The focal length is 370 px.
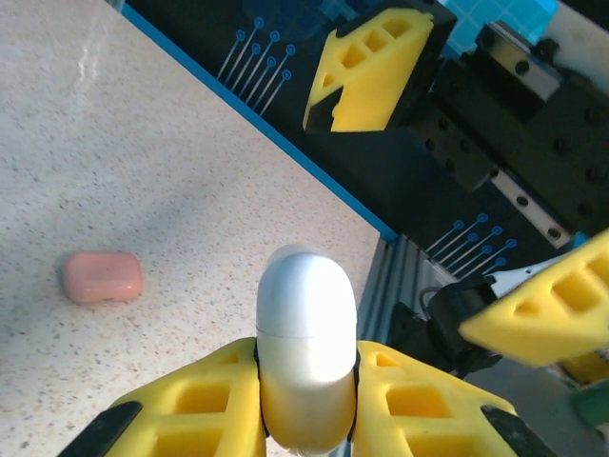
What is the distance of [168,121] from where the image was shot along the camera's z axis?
1.726ft

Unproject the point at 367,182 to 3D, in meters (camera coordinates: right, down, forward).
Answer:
(0.123, -0.088, 0.718)

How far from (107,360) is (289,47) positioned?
0.579 meters

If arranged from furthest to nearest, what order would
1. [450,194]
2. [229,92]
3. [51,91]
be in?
[229,92] > [450,194] > [51,91]

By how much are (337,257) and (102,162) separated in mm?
329

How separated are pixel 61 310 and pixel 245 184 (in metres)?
0.301

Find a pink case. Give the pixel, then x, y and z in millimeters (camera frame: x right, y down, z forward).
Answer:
(102,277), at (-163, 40, 296)

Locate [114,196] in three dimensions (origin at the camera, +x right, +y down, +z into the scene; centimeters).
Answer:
(-19.7, -3.3, 38.3)

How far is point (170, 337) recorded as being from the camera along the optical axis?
0.319 metres

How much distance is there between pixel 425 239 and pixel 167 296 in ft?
1.754

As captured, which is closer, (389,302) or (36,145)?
(36,145)

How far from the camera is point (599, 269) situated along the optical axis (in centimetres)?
11.0

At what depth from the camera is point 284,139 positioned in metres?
0.729

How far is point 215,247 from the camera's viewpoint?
421mm

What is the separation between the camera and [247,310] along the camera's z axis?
15.28 inches

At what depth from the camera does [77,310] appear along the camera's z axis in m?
0.289

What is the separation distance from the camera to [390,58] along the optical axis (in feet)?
0.484
